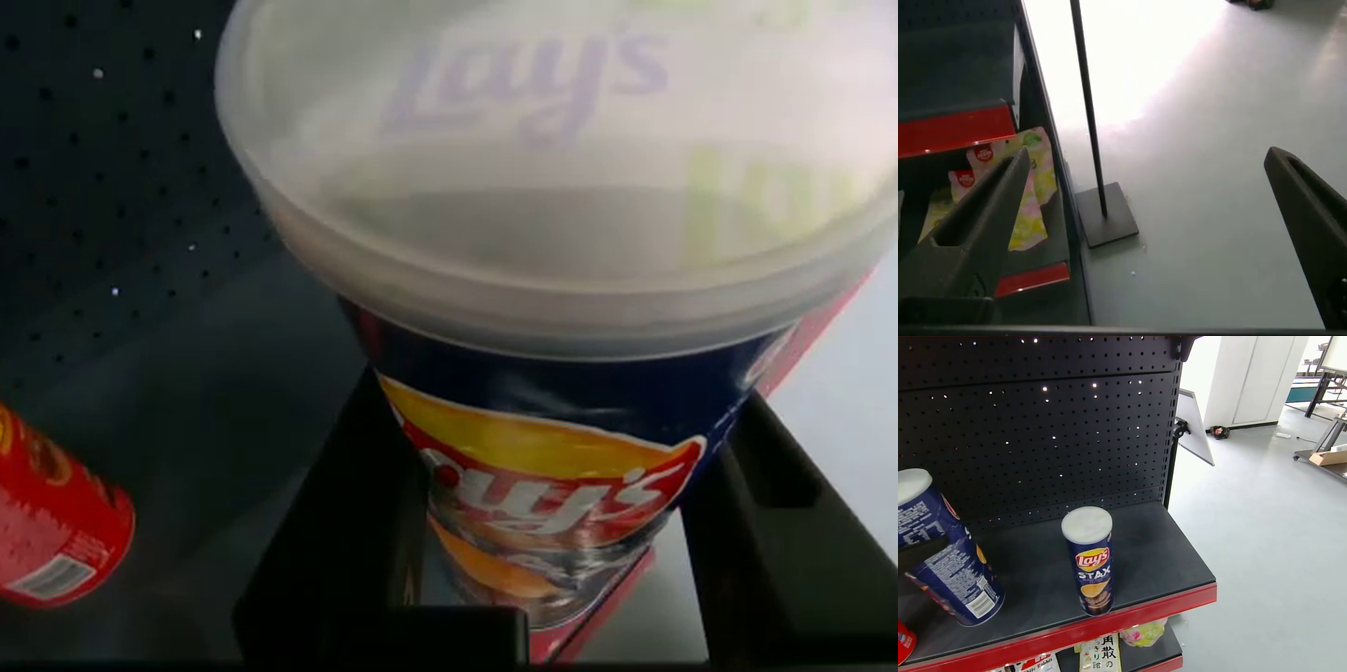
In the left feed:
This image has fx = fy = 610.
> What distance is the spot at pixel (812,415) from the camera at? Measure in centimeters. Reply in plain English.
Looking through the camera, the spot at pixel (812,415) is about 36.3 cm away.
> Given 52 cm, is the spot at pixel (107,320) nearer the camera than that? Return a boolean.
True
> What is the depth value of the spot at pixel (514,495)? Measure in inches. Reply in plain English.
The z-distance from the camera to the spot at pixel (514,495) is 2.9 in.
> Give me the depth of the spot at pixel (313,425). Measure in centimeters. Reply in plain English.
In this image, the depth of the spot at pixel (313,425) is roughly 37.5 cm.
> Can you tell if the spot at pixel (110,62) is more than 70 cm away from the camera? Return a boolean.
False
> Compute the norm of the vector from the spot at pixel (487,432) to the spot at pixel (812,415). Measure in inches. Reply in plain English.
The distance of the spot at pixel (487,432) from the spot at pixel (812,415) is about 14.8 in.
